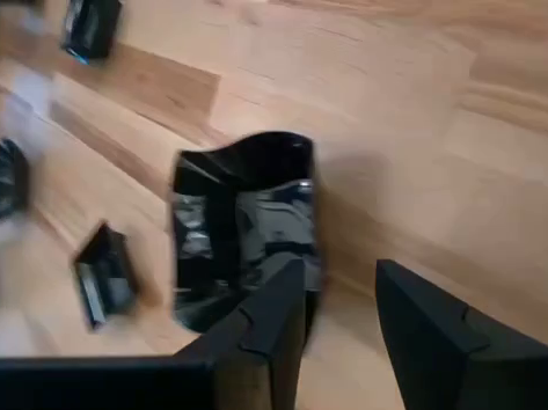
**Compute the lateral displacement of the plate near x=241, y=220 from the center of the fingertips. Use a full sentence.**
The left-right offset of the plate with respect to the end effector is 1.7 inches to the left.

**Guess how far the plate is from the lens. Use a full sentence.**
Relative to the camera, the plate sits at a depth of 7.2 inches.

